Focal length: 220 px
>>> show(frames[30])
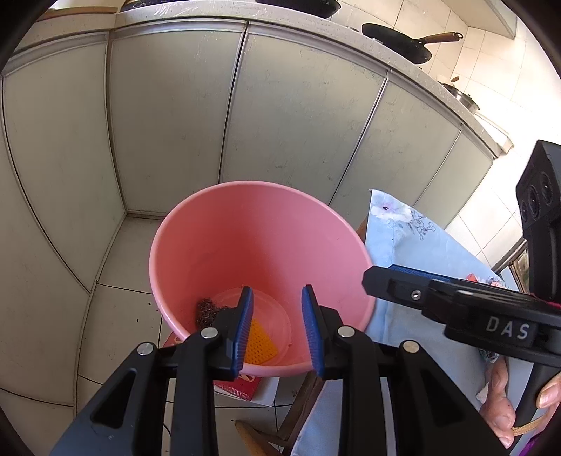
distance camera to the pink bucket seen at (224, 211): 26.6 cm
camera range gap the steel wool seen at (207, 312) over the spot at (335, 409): 20.0 cm
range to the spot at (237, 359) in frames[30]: 7.0 cm
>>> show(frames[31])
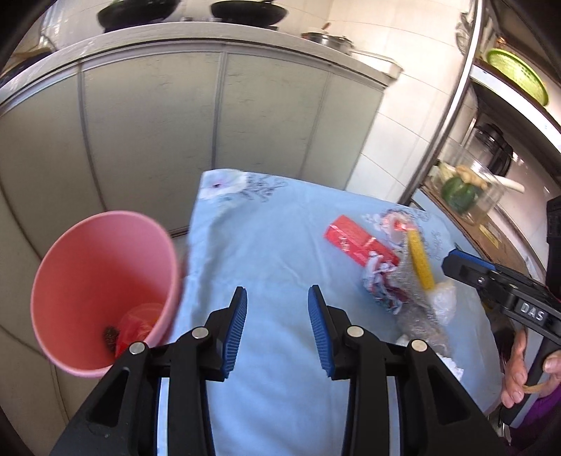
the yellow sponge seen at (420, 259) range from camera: 22.4 cm
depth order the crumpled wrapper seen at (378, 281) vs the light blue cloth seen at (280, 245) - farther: The light blue cloth
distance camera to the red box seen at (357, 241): 27.7 cm
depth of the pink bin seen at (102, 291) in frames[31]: 27.2 cm
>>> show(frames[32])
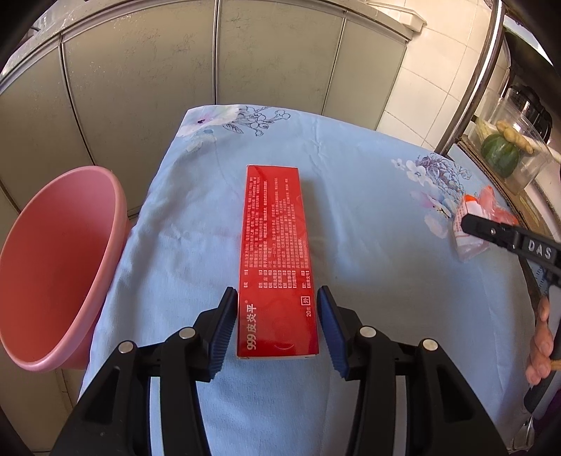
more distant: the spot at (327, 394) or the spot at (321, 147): The spot at (321, 147)
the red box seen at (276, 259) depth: 12.0 cm
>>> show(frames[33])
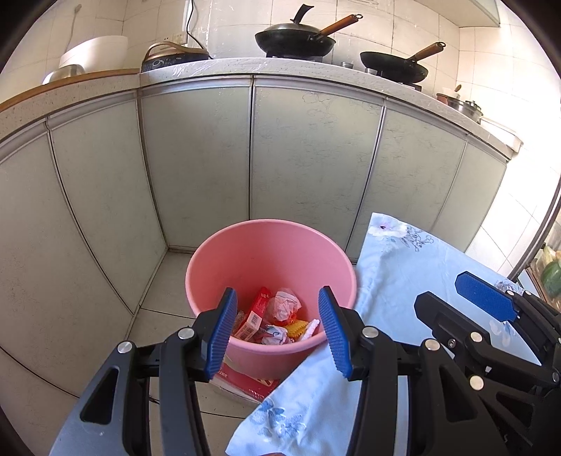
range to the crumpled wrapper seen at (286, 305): 38.2 cm
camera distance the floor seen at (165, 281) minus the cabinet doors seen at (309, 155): 15.8 cm
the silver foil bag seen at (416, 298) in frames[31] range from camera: 18.5 cm
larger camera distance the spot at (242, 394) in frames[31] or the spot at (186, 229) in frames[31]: The spot at (186, 229) in frames[31]
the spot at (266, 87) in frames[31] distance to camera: 54.5 cm
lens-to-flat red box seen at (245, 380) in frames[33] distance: 34.9 cm
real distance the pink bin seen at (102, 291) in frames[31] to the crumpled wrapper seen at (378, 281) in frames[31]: 42.2 cm
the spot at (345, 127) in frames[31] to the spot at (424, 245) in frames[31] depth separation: 48.0 cm
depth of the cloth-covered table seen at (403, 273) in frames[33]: 29.5 cm
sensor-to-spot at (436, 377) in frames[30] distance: 4.7 cm
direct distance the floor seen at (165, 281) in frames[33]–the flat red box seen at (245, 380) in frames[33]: 59.6 cm
